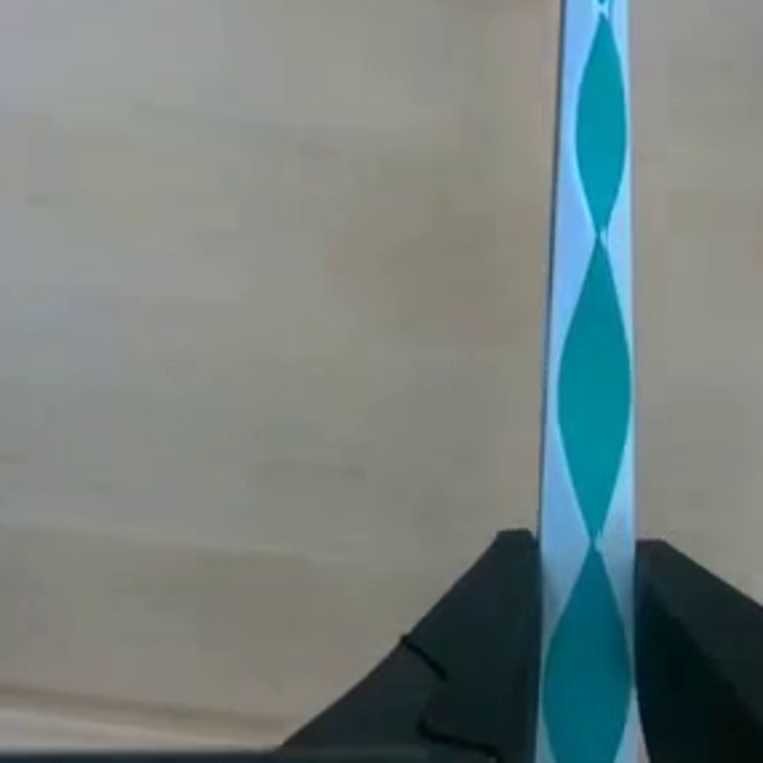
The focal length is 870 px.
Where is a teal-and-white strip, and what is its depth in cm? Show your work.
Pixel: (593, 334)
Edges: (543, 412), (634, 415)
Size in pixels = sqrt((634 - 543)**2 + (415 - 412)**2) = 91 px
Real size ~ 1.1 cm
Depth = focal length * real size / size in pixels = 870 * 1.1 / 91 = 10.5 cm
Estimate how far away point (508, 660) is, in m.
0.073
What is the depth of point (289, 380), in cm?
15.7
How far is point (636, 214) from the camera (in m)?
0.159
